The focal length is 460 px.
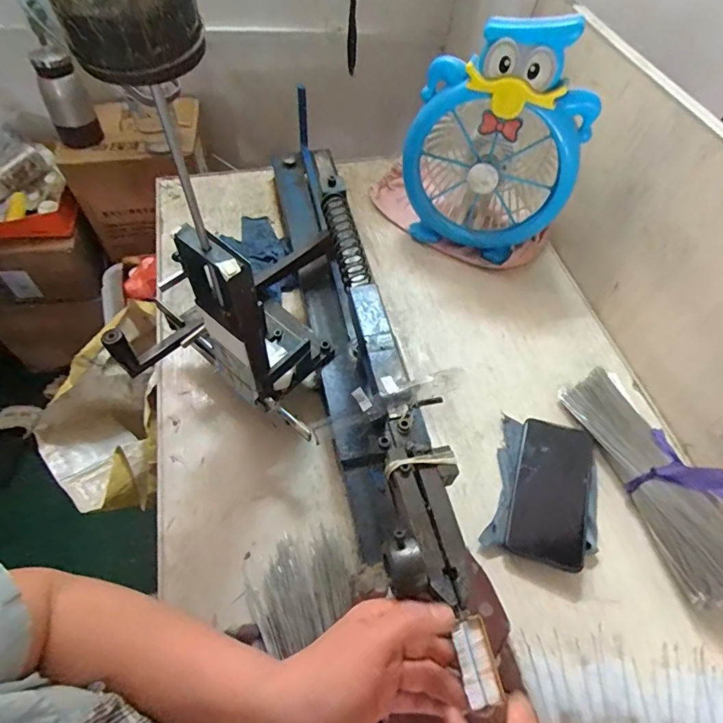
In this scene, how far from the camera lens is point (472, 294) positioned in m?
0.690

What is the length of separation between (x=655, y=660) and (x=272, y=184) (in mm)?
808

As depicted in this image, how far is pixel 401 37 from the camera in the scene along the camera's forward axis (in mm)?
970

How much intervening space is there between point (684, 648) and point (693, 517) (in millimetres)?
122

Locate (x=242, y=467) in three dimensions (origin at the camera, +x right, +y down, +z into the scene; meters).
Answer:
(-0.135, 0.121, 0.529)

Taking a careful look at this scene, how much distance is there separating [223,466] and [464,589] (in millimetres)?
311

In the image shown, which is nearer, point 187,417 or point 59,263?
point 187,417

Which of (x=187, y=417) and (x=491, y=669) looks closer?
(x=491, y=669)

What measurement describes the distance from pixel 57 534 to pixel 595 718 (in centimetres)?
62.8

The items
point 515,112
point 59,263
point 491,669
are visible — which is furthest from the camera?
point 59,263

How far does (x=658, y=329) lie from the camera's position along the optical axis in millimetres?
579

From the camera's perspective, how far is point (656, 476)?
493 mm

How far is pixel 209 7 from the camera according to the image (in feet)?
2.675

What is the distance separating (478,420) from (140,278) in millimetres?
798

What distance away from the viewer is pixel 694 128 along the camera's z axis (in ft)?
1.633

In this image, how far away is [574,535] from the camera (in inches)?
19.18

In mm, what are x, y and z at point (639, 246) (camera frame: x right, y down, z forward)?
(355, -147, 593)

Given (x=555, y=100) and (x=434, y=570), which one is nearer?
(x=434, y=570)

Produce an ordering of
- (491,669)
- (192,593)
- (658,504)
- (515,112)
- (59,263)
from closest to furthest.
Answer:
(491,669) < (192,593) < (658,504) < (515,112) < (59,263)

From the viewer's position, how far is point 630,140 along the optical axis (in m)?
0.577

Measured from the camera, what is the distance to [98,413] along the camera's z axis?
67.8cm

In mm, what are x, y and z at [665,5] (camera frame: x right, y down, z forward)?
(495, -580, 757)

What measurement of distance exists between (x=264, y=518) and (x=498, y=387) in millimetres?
330
